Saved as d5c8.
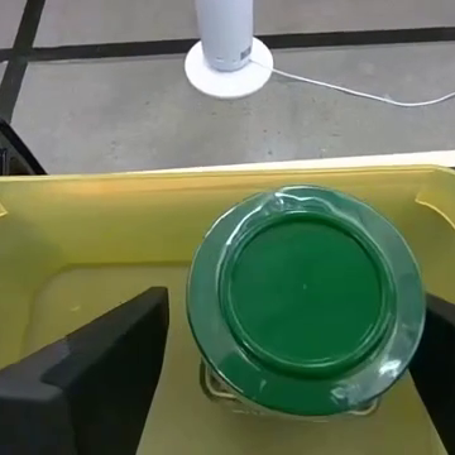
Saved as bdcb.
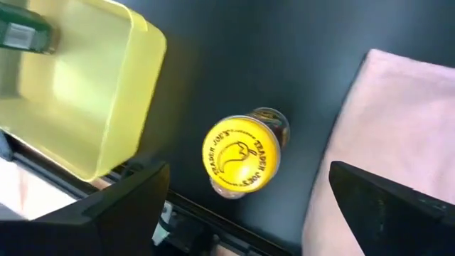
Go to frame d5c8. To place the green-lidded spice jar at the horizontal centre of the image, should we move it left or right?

left

